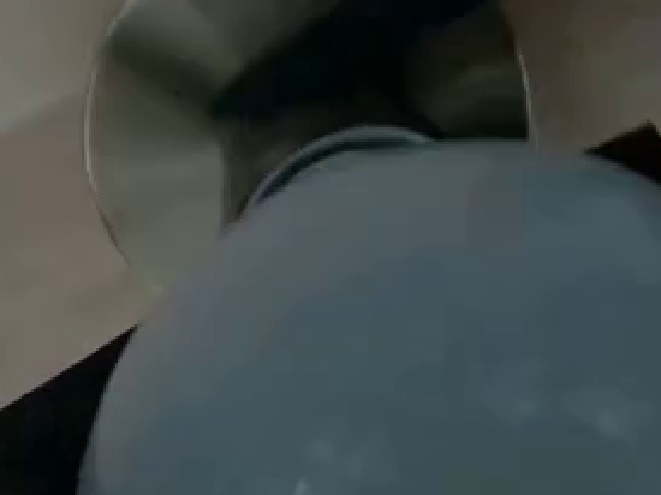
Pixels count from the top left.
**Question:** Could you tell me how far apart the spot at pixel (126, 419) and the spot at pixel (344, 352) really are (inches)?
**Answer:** 0.8 inches

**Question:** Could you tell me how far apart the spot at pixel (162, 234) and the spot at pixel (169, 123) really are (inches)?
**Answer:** 1.0 inches

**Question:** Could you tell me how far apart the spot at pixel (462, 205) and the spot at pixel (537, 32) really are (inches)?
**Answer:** 5.1 inches

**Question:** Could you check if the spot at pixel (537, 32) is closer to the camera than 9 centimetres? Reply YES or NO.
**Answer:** NO

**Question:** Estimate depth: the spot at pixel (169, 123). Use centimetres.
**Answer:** 17.1 centimetres

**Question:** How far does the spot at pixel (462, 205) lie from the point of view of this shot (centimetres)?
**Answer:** 6.7 centimetres

